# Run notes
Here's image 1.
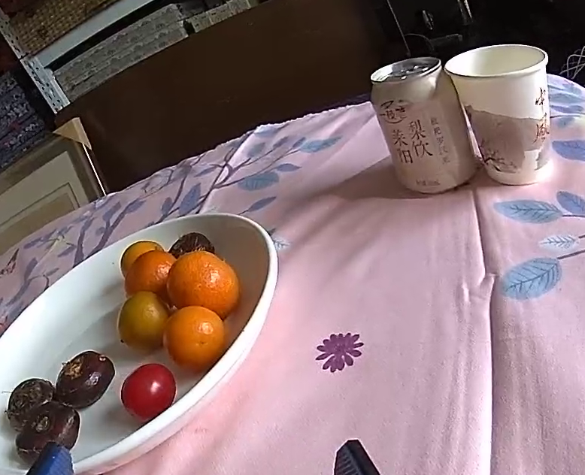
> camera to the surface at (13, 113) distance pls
~124.0 cm
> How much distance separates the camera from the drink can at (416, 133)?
~31.1 cm
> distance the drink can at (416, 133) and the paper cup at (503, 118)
~6.3 cm
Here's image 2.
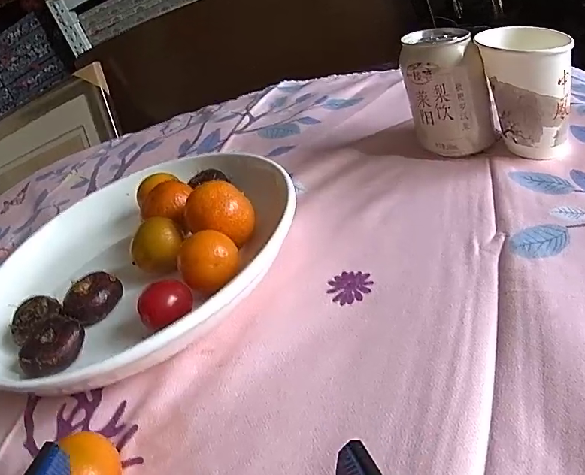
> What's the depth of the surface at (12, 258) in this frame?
~34.8 cm
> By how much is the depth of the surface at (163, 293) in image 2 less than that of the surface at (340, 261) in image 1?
6.7 cm
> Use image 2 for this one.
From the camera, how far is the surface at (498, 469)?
~14.4 cm
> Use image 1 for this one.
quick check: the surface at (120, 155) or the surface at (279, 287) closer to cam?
The surface at (279, 287)
